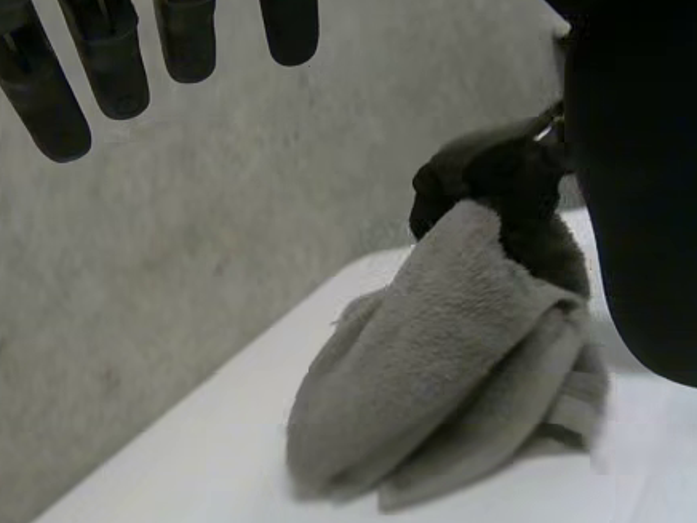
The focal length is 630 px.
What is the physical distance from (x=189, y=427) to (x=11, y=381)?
7.26 inches

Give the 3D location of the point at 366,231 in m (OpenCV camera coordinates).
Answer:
(0.028, -0.048, 1.028)

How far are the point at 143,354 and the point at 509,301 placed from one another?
1.589 ft

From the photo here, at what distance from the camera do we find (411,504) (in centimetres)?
38.2

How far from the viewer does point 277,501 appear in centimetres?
44.4

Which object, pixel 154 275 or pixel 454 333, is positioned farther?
pixel 154 275

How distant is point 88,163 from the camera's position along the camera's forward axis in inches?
27.50

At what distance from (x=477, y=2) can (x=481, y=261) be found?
115.6 centimetres

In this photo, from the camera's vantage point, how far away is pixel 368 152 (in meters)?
1.057

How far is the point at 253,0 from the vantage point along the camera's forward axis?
91.6 cm

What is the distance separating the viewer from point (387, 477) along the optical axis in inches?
16.34

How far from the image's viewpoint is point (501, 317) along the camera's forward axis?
0.372 m

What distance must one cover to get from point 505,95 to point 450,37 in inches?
8.47

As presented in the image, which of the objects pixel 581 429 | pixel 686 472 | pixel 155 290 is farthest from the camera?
pixel 155 290

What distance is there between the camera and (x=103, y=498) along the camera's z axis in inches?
22.65

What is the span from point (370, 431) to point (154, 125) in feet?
1.744

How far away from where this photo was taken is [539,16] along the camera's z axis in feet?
5.252

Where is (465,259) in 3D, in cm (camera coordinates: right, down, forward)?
(6.9, 0.0, 37.9)

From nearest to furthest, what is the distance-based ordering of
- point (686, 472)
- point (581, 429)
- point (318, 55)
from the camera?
point (686, 472) → point (581, 429) → point (318, 55)

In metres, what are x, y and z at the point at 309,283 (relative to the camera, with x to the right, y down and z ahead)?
(-0.058, 0.034, 0.921)

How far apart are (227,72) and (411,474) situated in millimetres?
641

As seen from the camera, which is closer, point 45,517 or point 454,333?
point 454,333

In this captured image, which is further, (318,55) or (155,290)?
(318,55)
